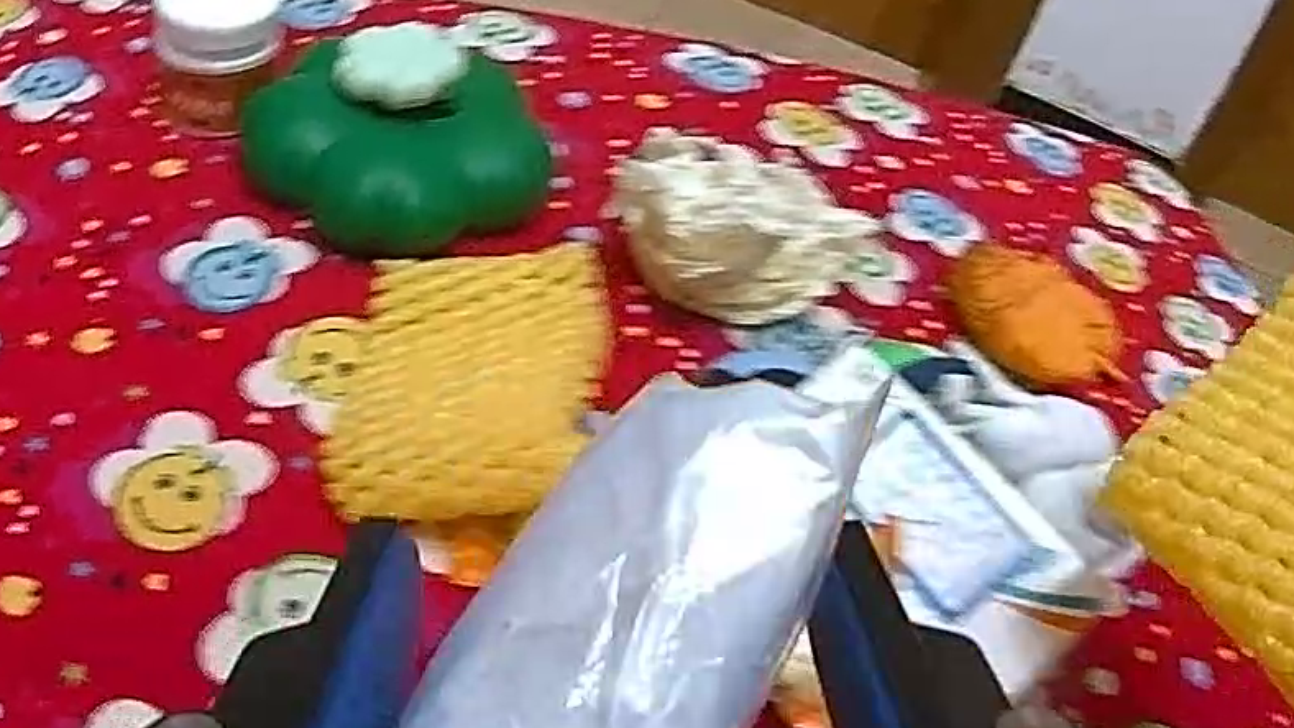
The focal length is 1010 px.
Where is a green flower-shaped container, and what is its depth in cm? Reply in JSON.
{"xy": [391, 153], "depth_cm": 27.8}
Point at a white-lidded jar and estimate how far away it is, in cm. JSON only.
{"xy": [214, 30], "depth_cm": 27.7}
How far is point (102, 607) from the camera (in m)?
0.180
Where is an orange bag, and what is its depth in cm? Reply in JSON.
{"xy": [1040, 317], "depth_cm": 30.0}
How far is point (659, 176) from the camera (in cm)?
26.4
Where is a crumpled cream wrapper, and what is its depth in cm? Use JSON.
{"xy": [736, 227], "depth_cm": 25.9}
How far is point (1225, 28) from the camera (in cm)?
139.6
